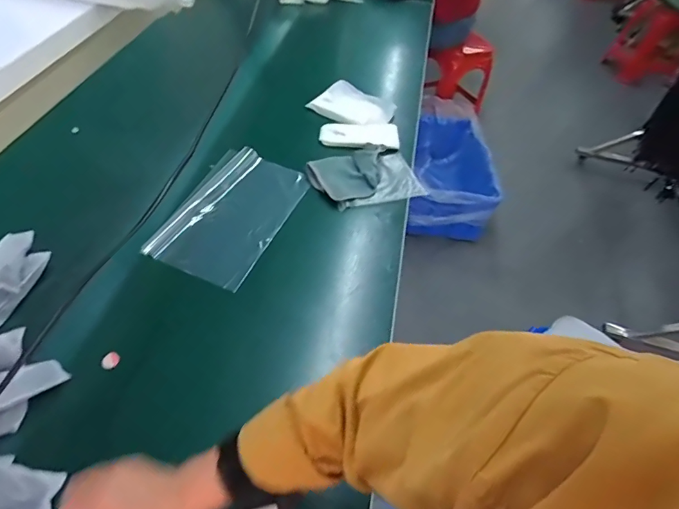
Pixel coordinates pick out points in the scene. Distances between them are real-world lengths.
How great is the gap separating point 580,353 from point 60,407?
646 millimetres

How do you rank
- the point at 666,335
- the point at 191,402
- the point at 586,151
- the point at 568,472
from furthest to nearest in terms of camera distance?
1. the point at 586,151
2. the point at 666,335
3. the point at 191,402
4. the point at 568,472

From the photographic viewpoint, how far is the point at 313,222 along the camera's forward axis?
888 millimetres

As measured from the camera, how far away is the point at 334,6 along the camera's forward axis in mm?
1639

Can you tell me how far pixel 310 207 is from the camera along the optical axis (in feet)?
2.99

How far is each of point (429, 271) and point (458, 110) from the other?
83.8cm

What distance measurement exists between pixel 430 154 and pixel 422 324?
2.763ft

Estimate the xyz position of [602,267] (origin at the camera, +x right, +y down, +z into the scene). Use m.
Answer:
(1.200, 0.061, 2.192)

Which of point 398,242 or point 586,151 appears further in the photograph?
point 586,151

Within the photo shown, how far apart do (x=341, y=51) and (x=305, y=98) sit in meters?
0.23

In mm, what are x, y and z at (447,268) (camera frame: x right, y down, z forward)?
(487, 66, 2112)

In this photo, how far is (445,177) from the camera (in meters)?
2.30

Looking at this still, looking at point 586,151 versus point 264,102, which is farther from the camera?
point 586,151

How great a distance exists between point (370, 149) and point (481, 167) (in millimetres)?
1334

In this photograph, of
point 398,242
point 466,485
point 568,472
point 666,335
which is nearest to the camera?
point 568,472

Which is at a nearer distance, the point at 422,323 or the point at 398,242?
the point at 398,242

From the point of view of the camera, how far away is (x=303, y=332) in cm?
76.4

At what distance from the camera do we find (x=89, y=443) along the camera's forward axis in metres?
0.58

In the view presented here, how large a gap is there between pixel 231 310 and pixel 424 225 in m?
1.31

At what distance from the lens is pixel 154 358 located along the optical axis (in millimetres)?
664

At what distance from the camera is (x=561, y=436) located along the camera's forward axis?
20.2 centimetres

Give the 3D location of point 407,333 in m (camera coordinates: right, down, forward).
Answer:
(0.303, 0.358, 2.078)

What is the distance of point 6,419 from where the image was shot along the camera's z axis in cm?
55.6
